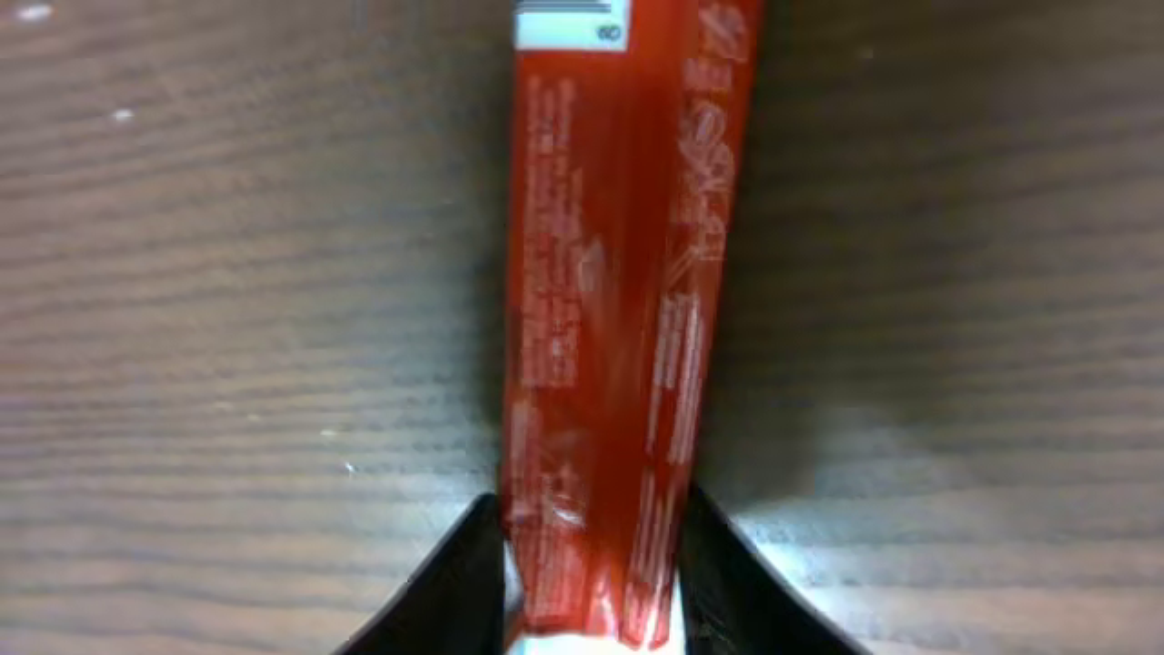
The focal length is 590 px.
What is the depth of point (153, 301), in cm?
9.8
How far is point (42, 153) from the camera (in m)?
0.09
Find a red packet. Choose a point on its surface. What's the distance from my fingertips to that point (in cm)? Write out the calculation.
Where the fingertips would meet: at (575, 541), depth ≈ 9.5 cm
Red packet: at (610, 364), depth ≈ 7.8 cm
Ahead = object depth - fingertip depth = 7.8 - 9.5 = -1.7 cm
Right of the fingertips ≈ 0.5 cm
Down from the fingertips ≈ -3.0 cm
Total distance = √(ahead² + right² + down²) = √((-1.7)² + 0.5² + (-3.0)²) = 3.5 cm
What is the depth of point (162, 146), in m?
0.09
